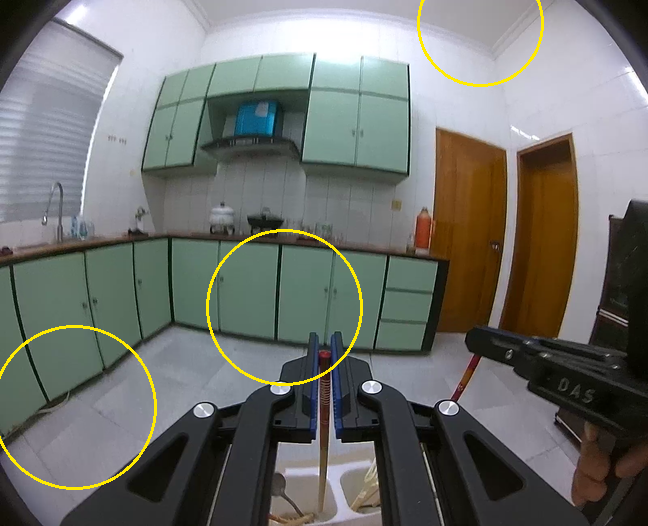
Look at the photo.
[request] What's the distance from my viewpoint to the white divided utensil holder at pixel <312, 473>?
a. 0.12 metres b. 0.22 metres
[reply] b
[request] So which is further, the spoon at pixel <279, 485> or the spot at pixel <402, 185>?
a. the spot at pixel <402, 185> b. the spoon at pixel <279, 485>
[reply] a
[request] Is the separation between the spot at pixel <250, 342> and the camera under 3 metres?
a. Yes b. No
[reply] a
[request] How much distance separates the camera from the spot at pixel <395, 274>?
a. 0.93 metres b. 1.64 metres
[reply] b
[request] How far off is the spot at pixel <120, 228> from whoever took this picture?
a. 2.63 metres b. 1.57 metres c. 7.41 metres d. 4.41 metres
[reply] b
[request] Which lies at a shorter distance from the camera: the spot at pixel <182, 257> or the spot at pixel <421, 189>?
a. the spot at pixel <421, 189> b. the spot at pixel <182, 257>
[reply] b
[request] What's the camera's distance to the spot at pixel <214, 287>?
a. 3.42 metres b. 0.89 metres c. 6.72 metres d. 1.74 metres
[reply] d
